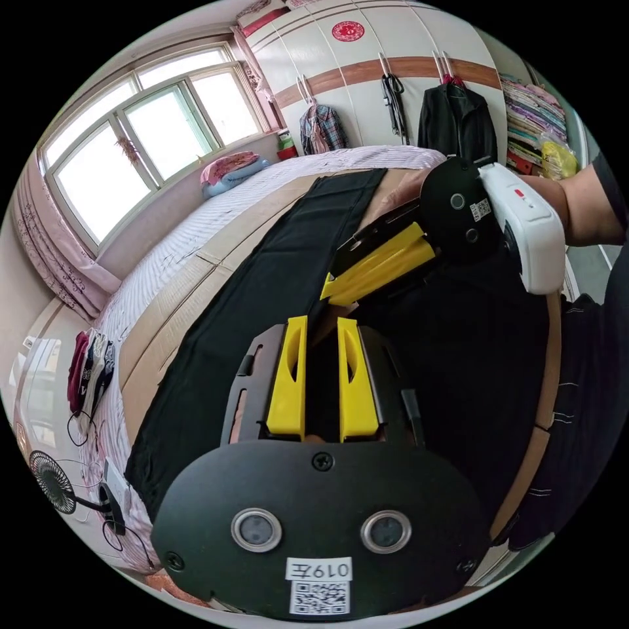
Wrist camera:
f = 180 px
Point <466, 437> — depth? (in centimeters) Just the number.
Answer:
14.5
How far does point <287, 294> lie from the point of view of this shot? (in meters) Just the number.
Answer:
0.338
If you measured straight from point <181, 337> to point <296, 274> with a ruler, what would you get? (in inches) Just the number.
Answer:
13.4
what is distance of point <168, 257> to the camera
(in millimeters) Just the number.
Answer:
1011
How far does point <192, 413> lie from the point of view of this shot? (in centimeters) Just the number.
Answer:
25.7
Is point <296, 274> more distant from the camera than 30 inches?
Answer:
No.
